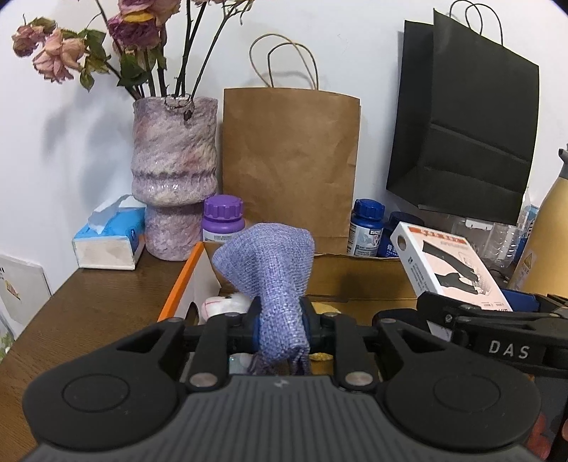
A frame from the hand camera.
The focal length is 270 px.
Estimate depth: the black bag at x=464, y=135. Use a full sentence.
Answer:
The black bag at x=464, y=135 is at a depth of 30.4 cm.
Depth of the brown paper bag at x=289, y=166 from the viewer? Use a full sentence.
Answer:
The range from the camera to the brown paper bag at x=289, y=166 is 36.0 cm.
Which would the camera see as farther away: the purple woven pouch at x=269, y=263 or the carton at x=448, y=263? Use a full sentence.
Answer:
Between the purple woven pouch at x=269, y=263 and the carton at x=448, y=263, the one lying at greater depth is the carton.
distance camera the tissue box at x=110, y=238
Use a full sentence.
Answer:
The distance between the lens and the tissue box at x=110, y=238 is 31.1 cm.
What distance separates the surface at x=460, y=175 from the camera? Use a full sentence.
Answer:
Relative to the camera, the surface at x=460, y=175 sits at a depth of 32.5 cm.
